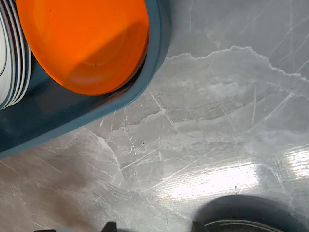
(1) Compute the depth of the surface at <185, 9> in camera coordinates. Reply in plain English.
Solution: It's 17.6 centimetres away.
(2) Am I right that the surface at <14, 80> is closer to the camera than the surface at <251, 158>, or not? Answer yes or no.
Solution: No.
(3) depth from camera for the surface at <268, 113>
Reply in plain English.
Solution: That's 17.4 centimetres.
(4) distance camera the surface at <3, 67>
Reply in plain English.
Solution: 24.7 centimetres.
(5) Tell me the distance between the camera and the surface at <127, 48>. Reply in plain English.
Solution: Close to 18.7 centimetres.
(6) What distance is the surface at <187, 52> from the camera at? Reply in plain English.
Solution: The camera is 18.6 centimetres from the surface at <187, 52>.
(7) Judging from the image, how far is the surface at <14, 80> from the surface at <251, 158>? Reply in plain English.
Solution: Just about 27.2 centimetres.
